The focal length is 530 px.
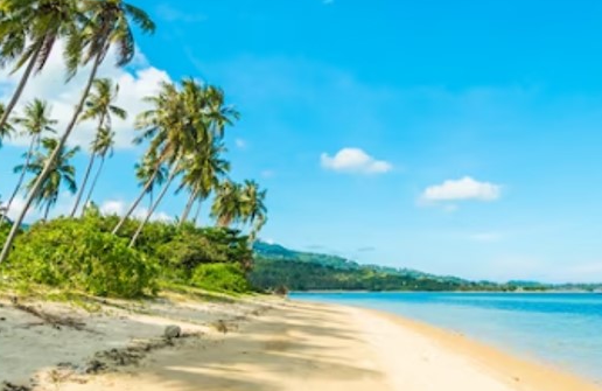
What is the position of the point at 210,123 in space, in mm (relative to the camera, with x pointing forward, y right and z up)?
(40591, -6545, 5489)

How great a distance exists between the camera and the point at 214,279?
138 feet

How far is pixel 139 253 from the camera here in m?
24.1

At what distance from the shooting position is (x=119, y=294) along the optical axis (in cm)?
2237

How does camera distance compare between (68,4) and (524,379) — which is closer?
(524,379)

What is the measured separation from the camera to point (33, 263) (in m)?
21.2

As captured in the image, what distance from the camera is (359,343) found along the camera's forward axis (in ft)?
61.8

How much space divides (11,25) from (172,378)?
18092 millimetres

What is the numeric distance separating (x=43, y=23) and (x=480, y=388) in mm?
20999

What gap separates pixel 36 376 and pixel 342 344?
10941mm

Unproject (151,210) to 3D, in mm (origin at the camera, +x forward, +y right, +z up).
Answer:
(40688, -10716, -986)

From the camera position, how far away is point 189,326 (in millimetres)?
18625

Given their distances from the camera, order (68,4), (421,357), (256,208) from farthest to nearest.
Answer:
(256,208)
(68,4)
(421,357)

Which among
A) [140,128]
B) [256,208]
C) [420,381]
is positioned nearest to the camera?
[420,381]

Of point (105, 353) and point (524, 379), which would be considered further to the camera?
point (524, 379)

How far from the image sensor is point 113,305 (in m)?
19.8

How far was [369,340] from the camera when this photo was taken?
67.5ft

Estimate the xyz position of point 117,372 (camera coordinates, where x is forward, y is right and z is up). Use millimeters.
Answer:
(9738, -3065, -2990)

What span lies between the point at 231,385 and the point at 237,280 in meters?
34.7

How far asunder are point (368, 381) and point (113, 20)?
2015 centimetres

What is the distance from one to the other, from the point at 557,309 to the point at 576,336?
43.4m

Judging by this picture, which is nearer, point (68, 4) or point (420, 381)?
point (420, 381)

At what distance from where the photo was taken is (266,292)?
220 feet
